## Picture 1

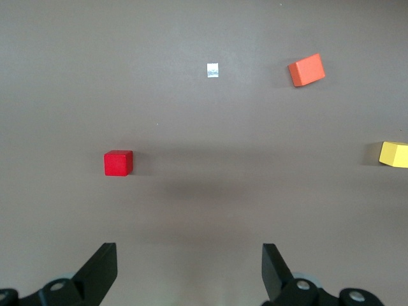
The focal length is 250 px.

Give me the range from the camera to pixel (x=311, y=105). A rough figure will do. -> 56 cm.
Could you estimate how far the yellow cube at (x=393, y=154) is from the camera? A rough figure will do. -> 54 cm.
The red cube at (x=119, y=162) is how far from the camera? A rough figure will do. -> 54 cm.
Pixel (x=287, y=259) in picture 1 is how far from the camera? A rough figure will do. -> 64 cm.
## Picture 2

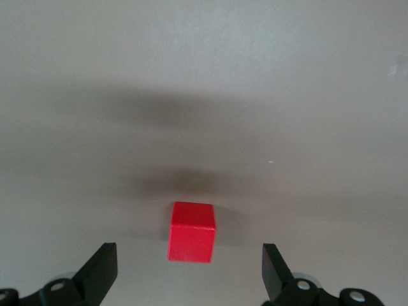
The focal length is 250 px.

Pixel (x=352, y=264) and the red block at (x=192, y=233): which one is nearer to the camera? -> The red block at (x=192, y=233).
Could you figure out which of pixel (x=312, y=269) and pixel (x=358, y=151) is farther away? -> Pixel (x=312, y=269).
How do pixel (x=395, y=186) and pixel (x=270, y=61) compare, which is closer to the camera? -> Pixel (x=270, y=61).
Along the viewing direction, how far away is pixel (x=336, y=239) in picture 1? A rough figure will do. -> 63 cm.
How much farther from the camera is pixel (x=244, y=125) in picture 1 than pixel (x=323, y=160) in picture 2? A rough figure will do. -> 27 cm.
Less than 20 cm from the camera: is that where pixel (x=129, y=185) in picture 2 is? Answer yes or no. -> No.
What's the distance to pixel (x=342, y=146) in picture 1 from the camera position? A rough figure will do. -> 58 cm.
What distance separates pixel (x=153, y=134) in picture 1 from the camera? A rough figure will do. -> 57 cm.
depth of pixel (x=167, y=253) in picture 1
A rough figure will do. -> 64 cm.
